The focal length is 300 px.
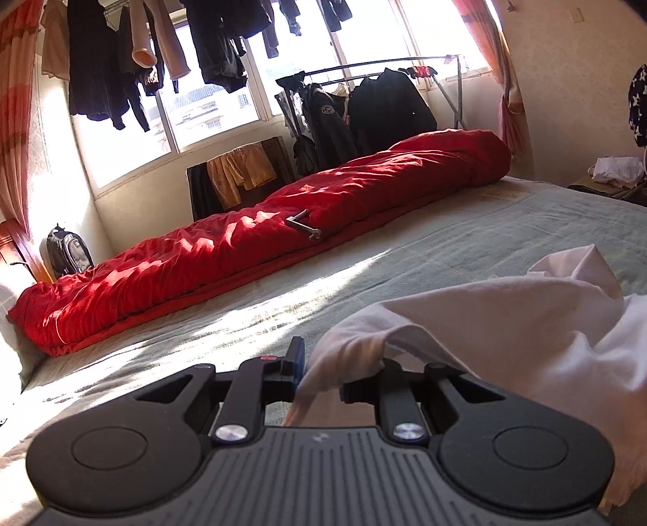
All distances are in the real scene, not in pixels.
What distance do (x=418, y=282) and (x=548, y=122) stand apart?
1.75 meters

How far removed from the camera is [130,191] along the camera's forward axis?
6.499 feet

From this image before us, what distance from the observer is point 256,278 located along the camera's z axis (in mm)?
695

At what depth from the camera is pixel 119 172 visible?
1925 millimetres

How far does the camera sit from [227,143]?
6.866ft

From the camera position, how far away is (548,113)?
123.0cm

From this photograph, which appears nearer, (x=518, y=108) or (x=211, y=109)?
(x=518, y=108)

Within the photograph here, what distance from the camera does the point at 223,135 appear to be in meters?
2.07

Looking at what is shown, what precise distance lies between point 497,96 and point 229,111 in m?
2.02

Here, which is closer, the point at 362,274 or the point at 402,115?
the point at 362,274

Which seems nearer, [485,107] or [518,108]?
[518,108]

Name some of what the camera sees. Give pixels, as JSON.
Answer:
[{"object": "cloth", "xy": [506, 323]}]

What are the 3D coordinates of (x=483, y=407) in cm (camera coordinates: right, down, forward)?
(4.1, 3.4, 6.3)

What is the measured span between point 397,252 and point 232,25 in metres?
1.51

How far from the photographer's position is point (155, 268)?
0.71 meters

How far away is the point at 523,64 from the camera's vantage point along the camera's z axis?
3.931ft

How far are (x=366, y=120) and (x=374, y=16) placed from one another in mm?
1280

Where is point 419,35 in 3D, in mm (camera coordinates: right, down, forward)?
(920, -2196, 2038)
